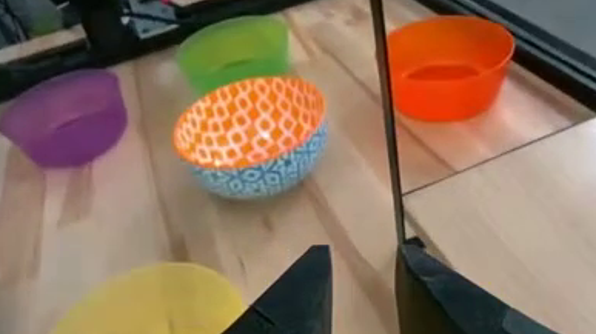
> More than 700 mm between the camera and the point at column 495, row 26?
Nope
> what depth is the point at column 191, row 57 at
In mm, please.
548 mm
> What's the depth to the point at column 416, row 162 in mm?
394 mm
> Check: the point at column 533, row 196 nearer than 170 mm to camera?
Nope
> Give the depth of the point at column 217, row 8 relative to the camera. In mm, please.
698 mm
